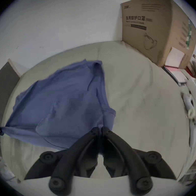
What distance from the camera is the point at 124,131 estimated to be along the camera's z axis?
17.3 cm

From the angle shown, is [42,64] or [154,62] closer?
[154,62]

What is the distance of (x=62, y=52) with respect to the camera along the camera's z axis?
1.977ft

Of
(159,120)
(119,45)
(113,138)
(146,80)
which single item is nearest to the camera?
(113,138)

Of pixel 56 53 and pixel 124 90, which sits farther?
pixel 56 53

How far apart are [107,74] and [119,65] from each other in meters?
0.10

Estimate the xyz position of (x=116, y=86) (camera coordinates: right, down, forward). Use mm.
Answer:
(67, -44, 261)

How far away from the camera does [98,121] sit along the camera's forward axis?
168 mm

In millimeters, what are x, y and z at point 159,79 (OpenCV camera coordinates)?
(298, -92, 261)

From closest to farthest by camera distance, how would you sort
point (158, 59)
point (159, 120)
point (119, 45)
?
point (159, 120) < point (158, 59) < point (119, 45)

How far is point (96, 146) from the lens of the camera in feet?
0.26

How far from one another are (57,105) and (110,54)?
427 mm

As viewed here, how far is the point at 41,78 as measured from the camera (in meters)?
0.38

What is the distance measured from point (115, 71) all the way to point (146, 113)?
8.49 inches

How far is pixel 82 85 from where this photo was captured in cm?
25.0

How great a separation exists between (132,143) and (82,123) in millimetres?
141

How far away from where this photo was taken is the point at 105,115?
0.18 meters

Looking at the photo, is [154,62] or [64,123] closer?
[64,123]

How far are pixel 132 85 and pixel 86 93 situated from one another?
17.1 centimetres

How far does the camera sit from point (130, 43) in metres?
0.55

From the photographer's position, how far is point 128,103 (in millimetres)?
216

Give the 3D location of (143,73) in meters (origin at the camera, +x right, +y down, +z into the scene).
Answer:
(0.213, -0.114, 0.285)

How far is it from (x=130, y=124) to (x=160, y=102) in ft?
0.48
